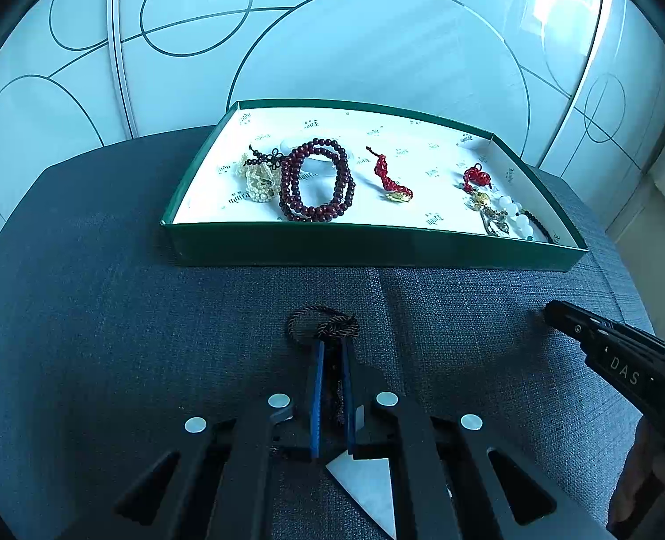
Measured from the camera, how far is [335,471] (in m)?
0.093

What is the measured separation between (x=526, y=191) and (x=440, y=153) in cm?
11.2

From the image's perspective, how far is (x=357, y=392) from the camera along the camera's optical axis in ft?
0.269

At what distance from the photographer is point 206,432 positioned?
0.060m

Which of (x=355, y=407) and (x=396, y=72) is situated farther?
(x=396, y=72)

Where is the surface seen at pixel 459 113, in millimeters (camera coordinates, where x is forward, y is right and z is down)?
(326, 190, -238)

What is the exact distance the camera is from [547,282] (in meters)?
0.178

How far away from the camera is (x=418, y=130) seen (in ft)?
0.944

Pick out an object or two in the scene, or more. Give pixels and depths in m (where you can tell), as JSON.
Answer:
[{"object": "green box", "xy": [374, 247], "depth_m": 0.148}, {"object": "dark red bead bracelet", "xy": [317, 181]}]

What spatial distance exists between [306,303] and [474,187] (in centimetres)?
20.4

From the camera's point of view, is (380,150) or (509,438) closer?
(509,438)

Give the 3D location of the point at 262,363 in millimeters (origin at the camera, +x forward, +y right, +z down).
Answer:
(121, -33, 44)

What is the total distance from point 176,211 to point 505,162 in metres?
0.354

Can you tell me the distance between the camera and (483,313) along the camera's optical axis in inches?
6.00

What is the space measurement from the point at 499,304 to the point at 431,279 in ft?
0.177

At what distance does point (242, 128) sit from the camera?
0.851 feet

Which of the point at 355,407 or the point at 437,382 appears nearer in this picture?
the point at 355,407

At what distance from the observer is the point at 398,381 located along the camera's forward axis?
0.123 meters
